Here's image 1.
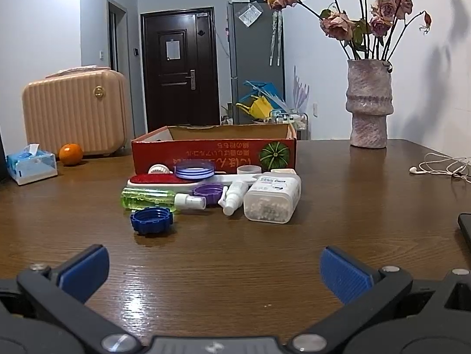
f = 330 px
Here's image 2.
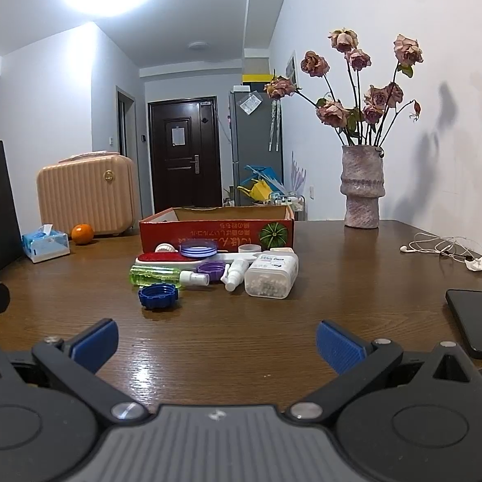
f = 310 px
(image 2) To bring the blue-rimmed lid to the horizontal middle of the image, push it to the right.
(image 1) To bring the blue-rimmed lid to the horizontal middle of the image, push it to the right.
